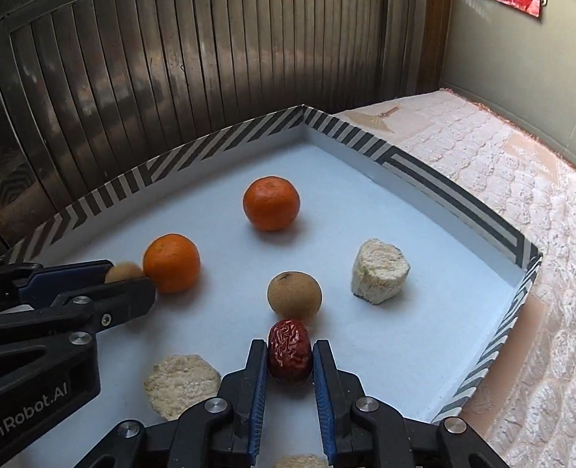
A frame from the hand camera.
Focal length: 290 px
more remote of the spot at pixel (335,39) and the spot at pixel (433,293): the spot at pixel (335,39)
depth at the spot at pixel (215,422): 62 mm
measured depth of the spot at pixel (129,288): 111 mm
the spot at pixel (344,430) distance from lens: 61 mm
